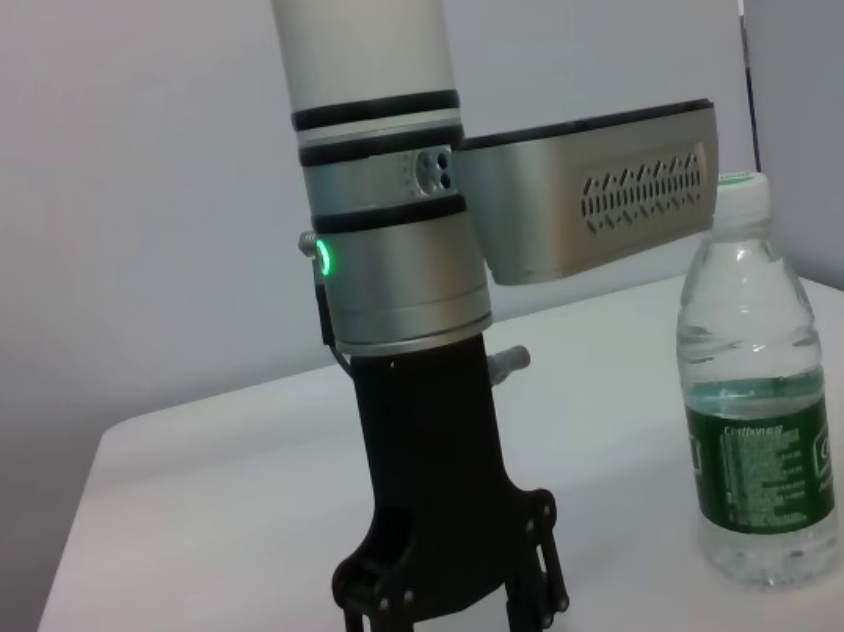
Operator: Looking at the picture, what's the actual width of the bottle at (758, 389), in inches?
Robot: ~2.3 in
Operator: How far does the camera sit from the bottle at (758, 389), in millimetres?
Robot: ~389 mm
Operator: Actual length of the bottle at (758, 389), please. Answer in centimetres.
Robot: ~17.6 cm
